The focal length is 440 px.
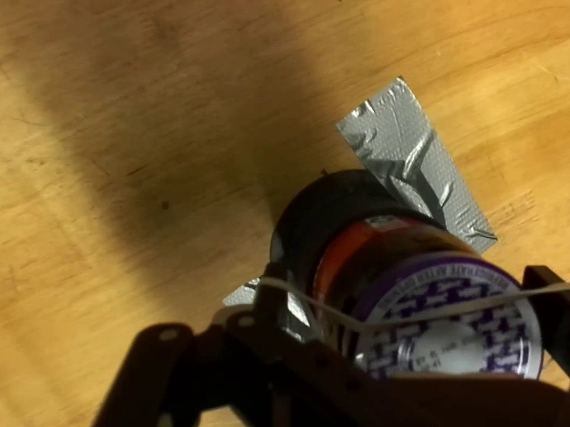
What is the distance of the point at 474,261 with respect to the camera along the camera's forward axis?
5.96 inches

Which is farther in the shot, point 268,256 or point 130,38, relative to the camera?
point 268,256

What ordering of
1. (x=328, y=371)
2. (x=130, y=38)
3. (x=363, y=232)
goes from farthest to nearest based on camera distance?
1. (x=130, y=38)
2. (x=363, y=232)
3. (x=328, y=371)

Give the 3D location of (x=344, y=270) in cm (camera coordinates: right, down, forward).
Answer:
(2.5, 2.4, 17.9)

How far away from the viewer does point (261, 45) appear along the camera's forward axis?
9.34 inches

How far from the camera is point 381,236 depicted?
0.180m

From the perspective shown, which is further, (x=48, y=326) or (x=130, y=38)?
(x=48, y=326)

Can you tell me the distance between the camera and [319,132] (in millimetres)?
251

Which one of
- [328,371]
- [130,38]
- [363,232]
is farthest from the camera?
[130,38]

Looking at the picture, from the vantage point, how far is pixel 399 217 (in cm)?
19.8

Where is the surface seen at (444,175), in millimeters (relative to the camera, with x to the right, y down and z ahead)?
(98, -24, 262)

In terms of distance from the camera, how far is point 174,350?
0.341 feet

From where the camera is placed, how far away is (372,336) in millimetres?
150

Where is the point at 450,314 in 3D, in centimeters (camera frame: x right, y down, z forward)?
(5.9, 3.6, 15.0)

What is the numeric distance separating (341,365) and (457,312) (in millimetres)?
79

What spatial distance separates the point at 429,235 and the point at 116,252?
0.176 meters

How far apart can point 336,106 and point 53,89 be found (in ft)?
0.486

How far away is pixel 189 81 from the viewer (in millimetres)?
238

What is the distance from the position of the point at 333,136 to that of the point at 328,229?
0.222ft

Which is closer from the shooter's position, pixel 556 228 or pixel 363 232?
pixel 363 232

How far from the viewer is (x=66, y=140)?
0.240m

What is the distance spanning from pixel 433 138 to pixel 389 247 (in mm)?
114

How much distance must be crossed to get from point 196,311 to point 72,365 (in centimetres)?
7.8
